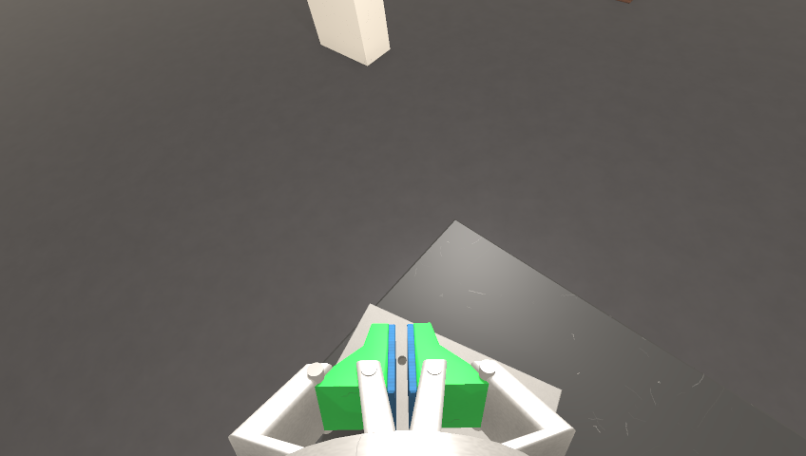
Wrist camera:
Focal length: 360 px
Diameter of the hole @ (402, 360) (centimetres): 0.6
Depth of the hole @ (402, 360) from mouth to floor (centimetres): 0.6
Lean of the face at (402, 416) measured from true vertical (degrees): 90
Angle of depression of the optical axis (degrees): 57
